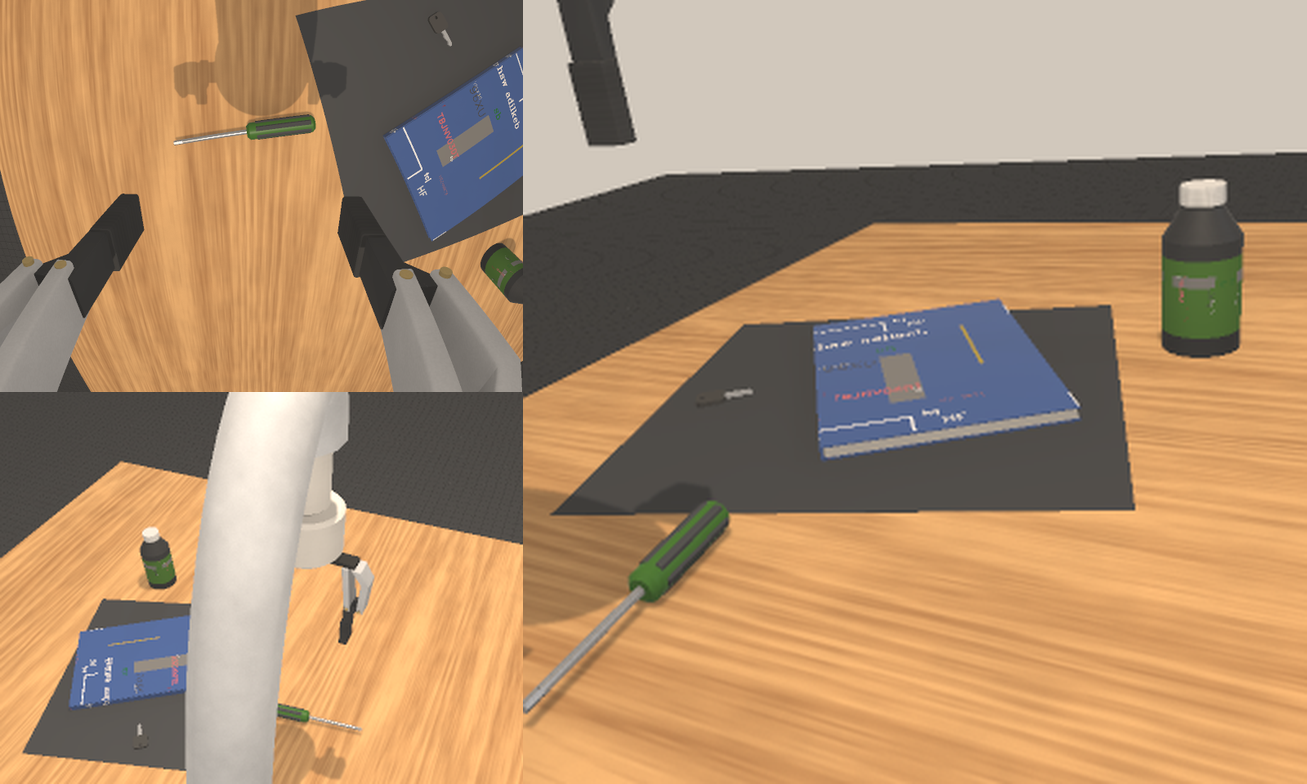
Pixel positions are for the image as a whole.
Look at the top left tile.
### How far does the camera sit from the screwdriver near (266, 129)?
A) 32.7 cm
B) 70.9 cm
A

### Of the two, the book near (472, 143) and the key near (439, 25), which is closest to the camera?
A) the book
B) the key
B

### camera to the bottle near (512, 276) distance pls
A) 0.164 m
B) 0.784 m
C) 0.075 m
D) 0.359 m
D

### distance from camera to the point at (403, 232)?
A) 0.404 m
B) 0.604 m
A

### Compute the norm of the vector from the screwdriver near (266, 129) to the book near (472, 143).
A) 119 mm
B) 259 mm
B

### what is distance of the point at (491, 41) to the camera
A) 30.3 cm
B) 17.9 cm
A

